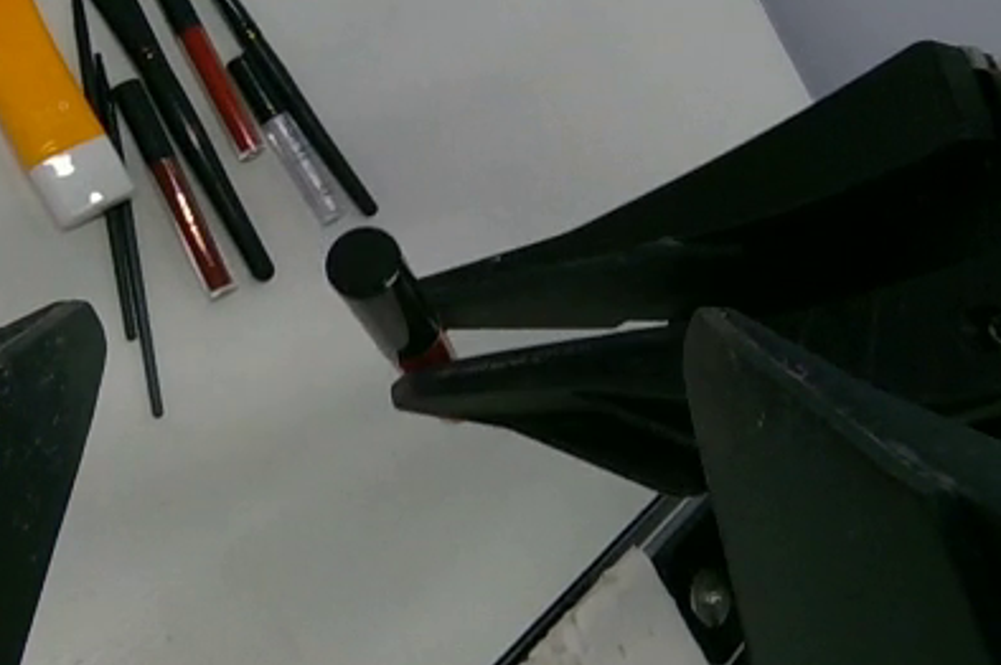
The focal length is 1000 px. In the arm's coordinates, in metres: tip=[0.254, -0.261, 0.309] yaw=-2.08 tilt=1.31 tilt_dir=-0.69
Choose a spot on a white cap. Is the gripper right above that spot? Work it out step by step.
White cap: at (82, 184)
Going straight down, the gripper lands at: (6, 485)
Gap right in the picture ≈ 0.008 m
Gap up in the picture ≈ 0.119 m
Picture right, in the arm's axes = (cos(yaw), sin(yaw)) = (cos(-2.08), sin(-2.08)) = (-0.487, -0.873)
Picture up, in the arm's axes = (-sin(yaw), cos(yaw)) = (0.873, -0.487)
Move = gap right × picture right + gap up × picture up = 0.008 × (-0.487, -0.873) + 0.119 × (0.873, -0.487) = (0.100, -0.065) m
New position = tip + move = (0.254, -0.261) + (0.100, -0.065) = (0.354, -0.326) m
Distance to move = √(0.100² + (-0.065)²) = 0.119 m
Lined up (within 0.02 m)? 0.119 ≥ 0.02, so no
